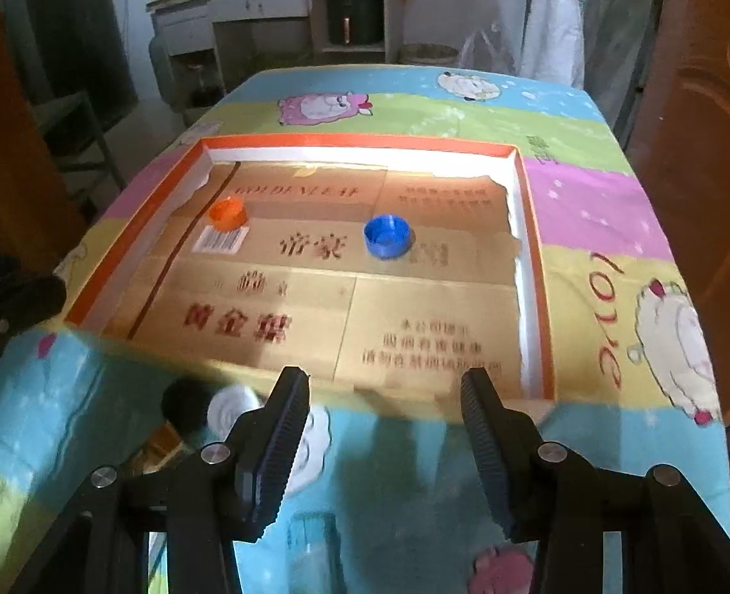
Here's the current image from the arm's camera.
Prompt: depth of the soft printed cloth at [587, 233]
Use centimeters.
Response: about 27.6 centimetres

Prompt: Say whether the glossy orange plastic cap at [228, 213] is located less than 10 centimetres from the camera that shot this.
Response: no

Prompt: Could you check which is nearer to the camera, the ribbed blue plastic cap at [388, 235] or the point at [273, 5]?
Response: the ribbed blue plastic cap at [388, 235]

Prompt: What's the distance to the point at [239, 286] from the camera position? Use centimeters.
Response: about 26.0 centimetres

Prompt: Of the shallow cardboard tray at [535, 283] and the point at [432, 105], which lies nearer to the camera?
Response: the shallow cardboard tray at [535, 283]

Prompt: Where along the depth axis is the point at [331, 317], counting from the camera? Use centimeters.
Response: about 23.9 centimetres

